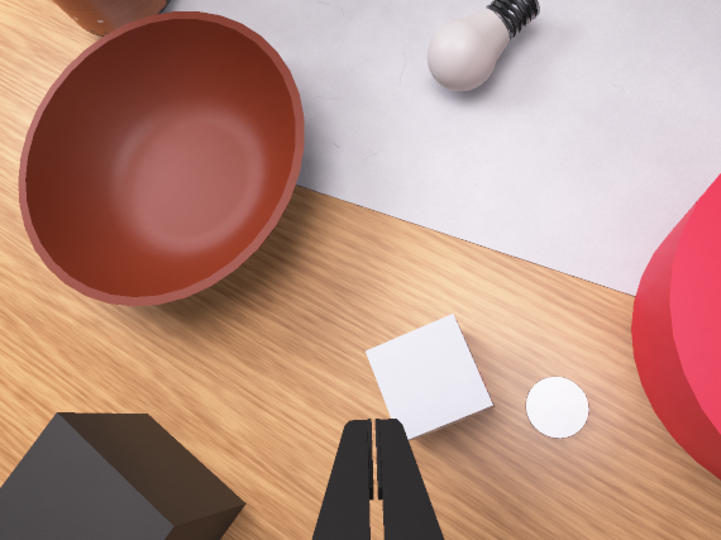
Prompt: Which is farther out, the bowl at column 161, row 158 or the bulb at column 480, row 39?
Response: the bowl

Prompt: Give me the range from the camera to the coin at column 557, row 407.
Response: 18.8 centimetres

Prompt: Is it the block at column 429, row 378 or the point at column 70, row 233 that's closer to the camera?
Response: the block at column 429, row 378

Prompt: how far away is the bowl at column 161, row 158 from the block at column 429, row 378
Response: 13.7 centimetres

Prompt: please estimate depth for the point at column 110, row 482
Response: 16.8 centimetres

Prompt: The point at column 619, row 162 and the point at column 658, row 283: which is further from the camera?
Response: the point at column 619, row 162

Prompt: Give me the depth of the point at column 620, row 65.
Response: 21.0 centimetres

Prompt: The point at column 41, row 144 is how far from the camera?
Response: 22.5 centimetres

